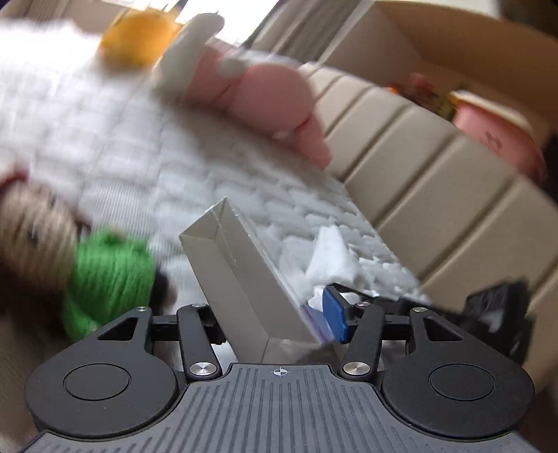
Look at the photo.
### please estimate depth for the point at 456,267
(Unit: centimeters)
Depth: 42.5 cm.

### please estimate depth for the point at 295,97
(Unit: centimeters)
Depth: 55.4 cm.

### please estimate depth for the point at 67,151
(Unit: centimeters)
Depth: 18.9 cm.

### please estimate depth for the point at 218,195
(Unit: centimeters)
Depth: 29.5 cm.

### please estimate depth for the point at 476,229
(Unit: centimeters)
Depth: 40.9 cm.

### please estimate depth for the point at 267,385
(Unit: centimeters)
Depth: 5.6 cm.

